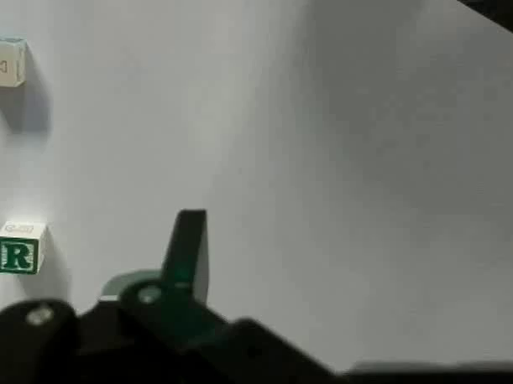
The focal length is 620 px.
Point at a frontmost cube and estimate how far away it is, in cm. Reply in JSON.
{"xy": [22, 236], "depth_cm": 46.0}
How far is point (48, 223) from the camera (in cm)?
49.2
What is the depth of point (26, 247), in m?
0.46
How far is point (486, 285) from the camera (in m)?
0.56
